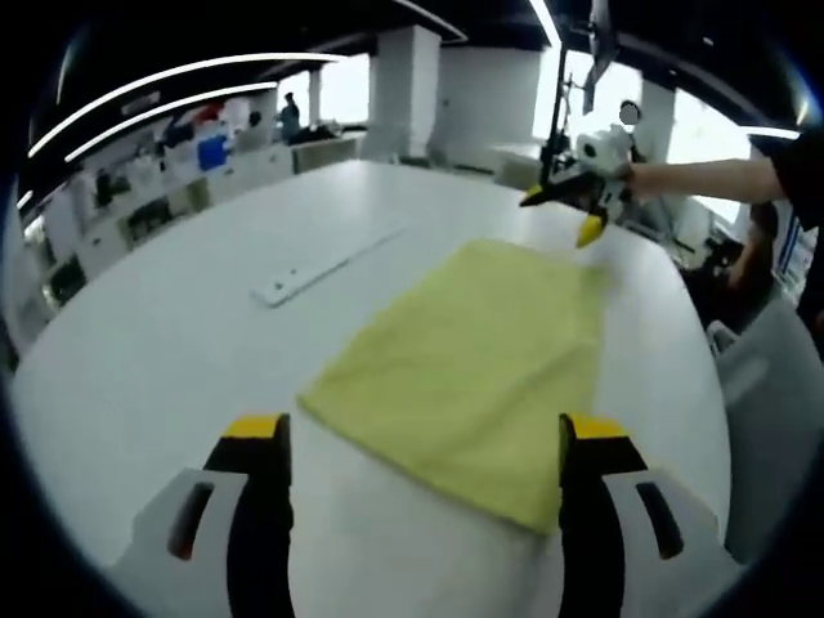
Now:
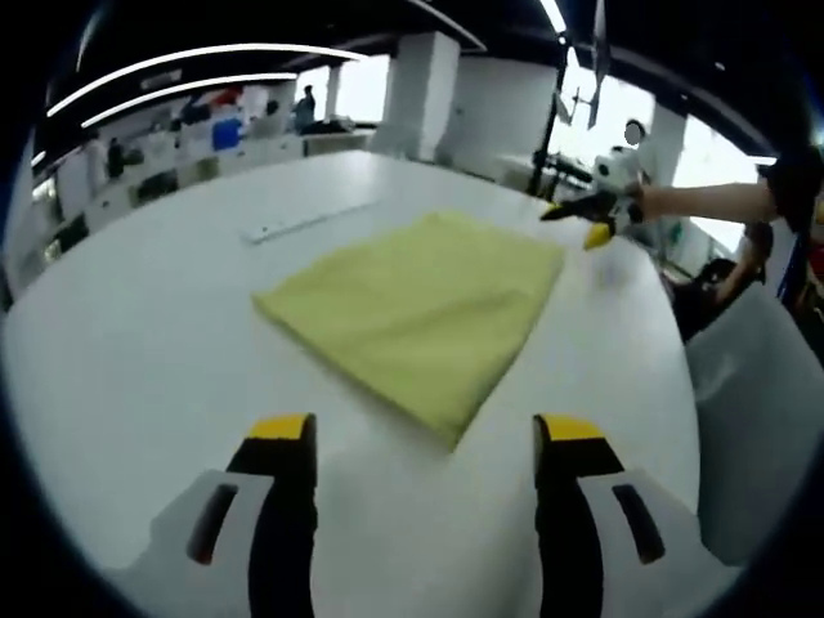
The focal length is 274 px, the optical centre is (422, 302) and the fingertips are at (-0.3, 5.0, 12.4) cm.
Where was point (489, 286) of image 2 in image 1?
[554, 342]
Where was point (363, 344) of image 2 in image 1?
[452, 454]
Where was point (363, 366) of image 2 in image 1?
[463, 484]
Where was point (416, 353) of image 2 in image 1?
[504, 453]
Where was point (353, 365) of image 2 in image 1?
[451, 484]
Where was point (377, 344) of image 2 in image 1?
[464, 451]
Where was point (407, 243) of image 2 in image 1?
[453, 294]
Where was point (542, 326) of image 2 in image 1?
[604, 377]
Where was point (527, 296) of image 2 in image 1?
[592, 348]
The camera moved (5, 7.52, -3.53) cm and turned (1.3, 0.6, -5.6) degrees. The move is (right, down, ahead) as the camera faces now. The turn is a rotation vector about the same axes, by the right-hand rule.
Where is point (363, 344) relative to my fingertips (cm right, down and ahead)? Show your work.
In image 1: (452, 454)
Lens distortion: too large to triangulate
Depth by eye ≈ 19.5 cm
Right of the camera ≈ -4.3 cm
Down from the camera ≈ 3.1 cm
Offset = (right, down, depth) - fingertips = (-4.3, 3.1, 19.5) - (-0.3, 5.0, 12.4) = (-4.0, -1.9, 7.1) cm
If I closed now, would that point be between the fingertips? no
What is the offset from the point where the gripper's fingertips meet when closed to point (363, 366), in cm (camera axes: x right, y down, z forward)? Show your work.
In image 1: (463, 484)
Lens distortion: too large to triangulate
Depth by eye ≈ 17.9 cm
Right of the camera ≈ -4.0 cm
Down from the camera ≈ 4.3 cm
Offset = (right, down, depth) - fingertips = (-4.0, 4.3, 17.9) - (-0.3, 5.0, 12.4) = (-3.7, -0.7, 5.5) cm
If I closed now, would that point be between the fingertips? no
